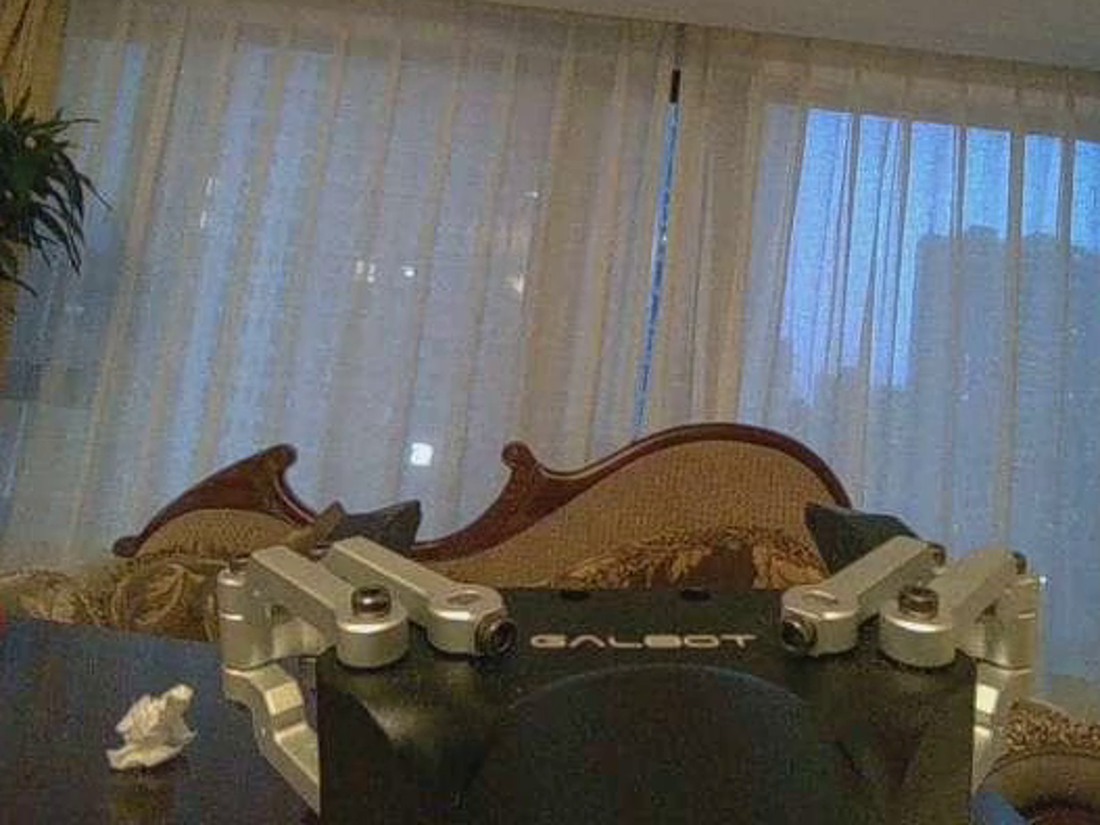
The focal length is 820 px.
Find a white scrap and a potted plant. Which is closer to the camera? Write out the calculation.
White scrap: at (155, 729), depth ~ 44.6 cm
Potted plant: at (3, 189), depth ~ 197.2 cm
Depths: 44.6 < 197.2
Answer: white scrap
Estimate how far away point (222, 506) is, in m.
1.897
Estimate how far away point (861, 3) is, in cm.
221.3
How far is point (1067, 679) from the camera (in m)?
2.380
